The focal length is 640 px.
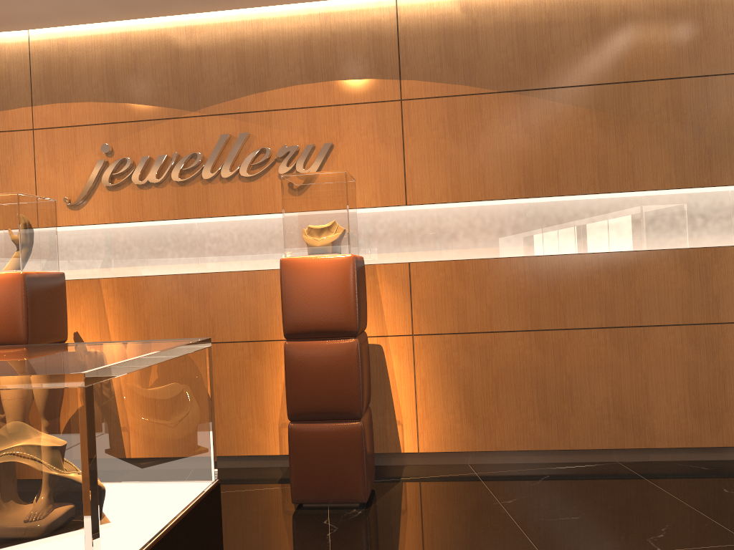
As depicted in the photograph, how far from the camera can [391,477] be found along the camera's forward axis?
14.1 feet

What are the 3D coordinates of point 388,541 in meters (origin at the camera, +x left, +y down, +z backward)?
(-0.11, 1.37, -3.26)

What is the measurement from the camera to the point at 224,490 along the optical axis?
4179 mm

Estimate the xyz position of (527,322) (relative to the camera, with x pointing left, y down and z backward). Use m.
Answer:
(-1.11, 0.33, -4.40)

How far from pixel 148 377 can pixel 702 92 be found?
4261 millimetres

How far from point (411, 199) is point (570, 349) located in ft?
4.95

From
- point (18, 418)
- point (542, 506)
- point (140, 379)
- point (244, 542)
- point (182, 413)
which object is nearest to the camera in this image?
point (18, 418)

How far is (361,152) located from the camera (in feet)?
14.8

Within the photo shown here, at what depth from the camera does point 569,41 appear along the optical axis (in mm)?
4364

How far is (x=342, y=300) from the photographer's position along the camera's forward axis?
3.72 metres

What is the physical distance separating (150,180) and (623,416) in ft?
12.3

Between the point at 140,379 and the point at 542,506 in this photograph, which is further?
the point at 542,506

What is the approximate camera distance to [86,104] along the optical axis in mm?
4754

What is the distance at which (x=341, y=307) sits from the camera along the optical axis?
372 cm

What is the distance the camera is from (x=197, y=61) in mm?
4659

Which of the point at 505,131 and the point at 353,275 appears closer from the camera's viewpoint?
the point at 353,275

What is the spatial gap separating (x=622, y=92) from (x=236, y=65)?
272 centimetres

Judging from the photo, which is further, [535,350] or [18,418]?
[535,350]

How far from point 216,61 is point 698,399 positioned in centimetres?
412

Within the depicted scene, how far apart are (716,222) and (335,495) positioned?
3.07 metres

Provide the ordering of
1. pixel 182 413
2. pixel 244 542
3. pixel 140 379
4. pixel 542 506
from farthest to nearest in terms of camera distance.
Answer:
pixel 542 506
pixel 244 542
pixel 182 413
pixel 140 379

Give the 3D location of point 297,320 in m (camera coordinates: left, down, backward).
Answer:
(0.41, 0.27, -3.75)

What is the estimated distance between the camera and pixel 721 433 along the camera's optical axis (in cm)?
426
